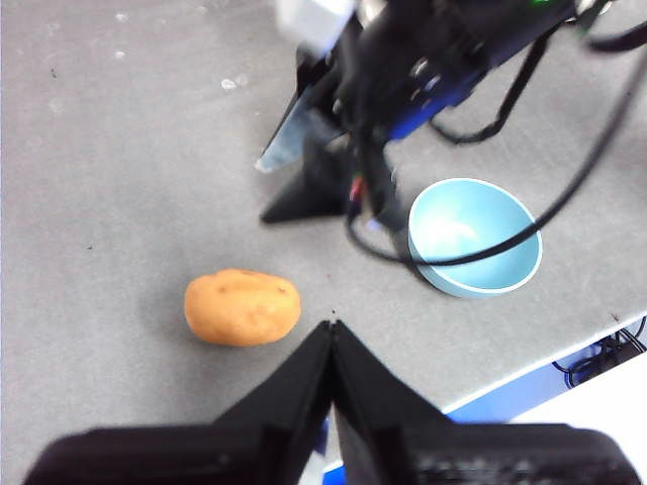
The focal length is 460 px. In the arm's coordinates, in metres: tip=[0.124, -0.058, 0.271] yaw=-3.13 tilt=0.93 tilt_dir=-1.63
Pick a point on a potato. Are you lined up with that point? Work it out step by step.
Potato: at (244, 306)
Spot straight below the gripper: (302, 472)
Error right in the picture ≈ -0.049 m
Error up in the picture ≈ 0.106 m
Picture right, in the arm's axes = (cos(yaw), sin(yaw)) = (cos(-3.13), sin(-3.13)) = (-1.000, -0.012)
Picture up, in the arm's axes = (-sin(yaw), cos(yaw)) = (0.012, -1.000)
Move = error right · picture right + error up · picture up = -0.049 · (-1.000, -0.012) + 0.106 · (0.012, -1.000) = (0.050, -0.105) m
Goal = tip + move = (0.124, -0.058) + (0.050, -0.105) = (0.174, -0.163) m
Distance to move = √(0.050² + (-0.105)²) = 0.116 m
Lined up (within 0.02 m)? 0.116 ≥ 0.02, so no
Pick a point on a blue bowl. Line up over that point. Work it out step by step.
Blue bowl: at (474, 236)
Spot straight below the gripper: (302, 472)
Error right in the picture ≈ 0.166 m
Error up in the picture ≈ 0.211 m
Picture right, in the arm's axes = (cos(yaw), sin(yaw)) = (cos(-3.13), sin(-3.13)) = (-1.000, -0.012)
Picture up, in the arm's axes = (-sin(yaw), cos(yaw)) = (0.012, -1.000)
Move = error right · picture right + error up · picture up = 0.166 · (-1.000, -0.012) + 0.211 · (0.012, -1.000) = (-0.163, -0.213) m
Goal = tip + move = (0.124, -0.058) + (-0.163, -0.213) = (-0.039, -0.271) m
Distance to move = √((-0.163)² + (-0.213)²) = 0.268 m
Lined up before the move (within 0.02 m)? 0.268 ≥ 0.02, so no
